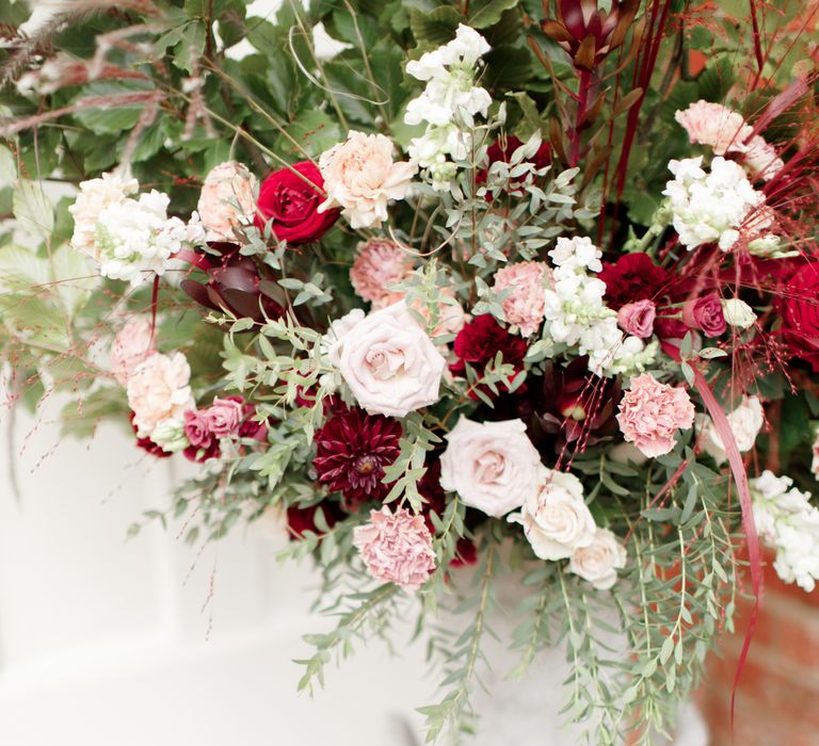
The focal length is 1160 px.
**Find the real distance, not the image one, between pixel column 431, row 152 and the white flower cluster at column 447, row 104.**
About 3.6 centimeters, straight-line.

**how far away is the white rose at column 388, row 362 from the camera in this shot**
I'd say 81.8 centimeters.

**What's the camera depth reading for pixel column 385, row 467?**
Approximately 85.9 centimeters.

